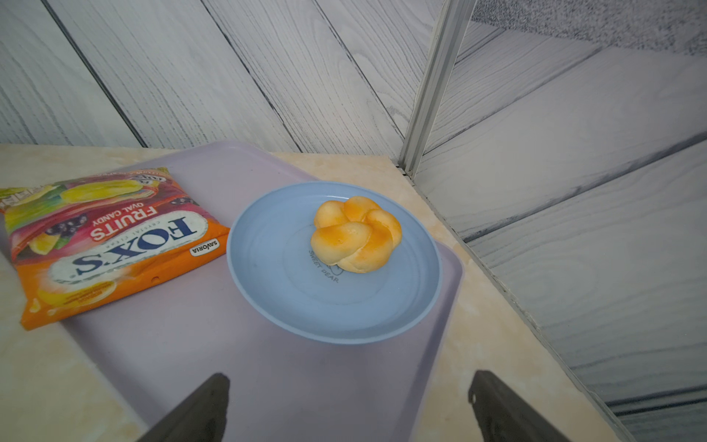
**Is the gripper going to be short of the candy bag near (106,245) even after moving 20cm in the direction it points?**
no

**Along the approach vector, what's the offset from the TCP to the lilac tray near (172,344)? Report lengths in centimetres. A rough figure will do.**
5cm more.

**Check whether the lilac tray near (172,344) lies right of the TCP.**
no

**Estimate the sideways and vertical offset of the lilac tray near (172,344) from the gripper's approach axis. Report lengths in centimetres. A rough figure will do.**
Go 12cm to the left and 4cm down.

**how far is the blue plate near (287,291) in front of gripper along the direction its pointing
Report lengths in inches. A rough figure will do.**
I'd say 4in.

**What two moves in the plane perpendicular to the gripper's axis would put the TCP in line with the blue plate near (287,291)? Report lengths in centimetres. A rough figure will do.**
Go 5cm to the left and 3cm down.

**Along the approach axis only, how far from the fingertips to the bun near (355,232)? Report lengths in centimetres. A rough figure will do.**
Around 12cm forward.

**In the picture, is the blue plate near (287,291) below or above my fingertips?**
The blue plate near (287,291) appears above the fingertips in the picture.

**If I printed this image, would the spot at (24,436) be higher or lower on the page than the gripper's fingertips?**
In the image, the spot at (24,436) appears lower than the gripper's fingertips.

